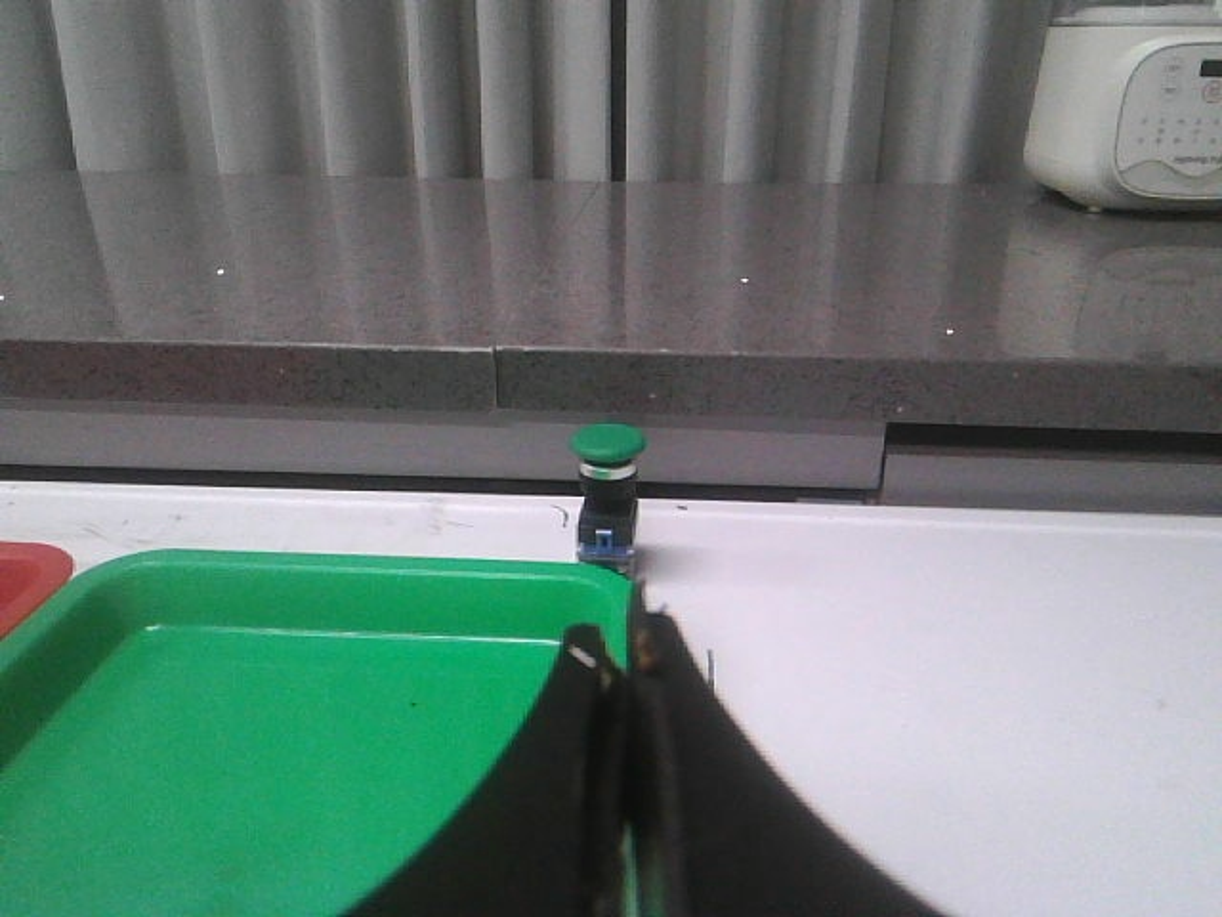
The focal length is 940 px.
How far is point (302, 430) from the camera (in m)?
0.572
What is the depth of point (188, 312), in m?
0.596
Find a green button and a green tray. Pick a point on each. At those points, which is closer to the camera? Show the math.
Green button: pixel (600, 444), depth ~ 46.0 cm
Green tray: pixel (239, 734), depth ~ 37.6 cm
Compare the depths: 37.6 < 46.0
Closer: green tray
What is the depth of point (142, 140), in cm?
107.9
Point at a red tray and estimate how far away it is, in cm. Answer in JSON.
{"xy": [35, 572], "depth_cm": 44.0}
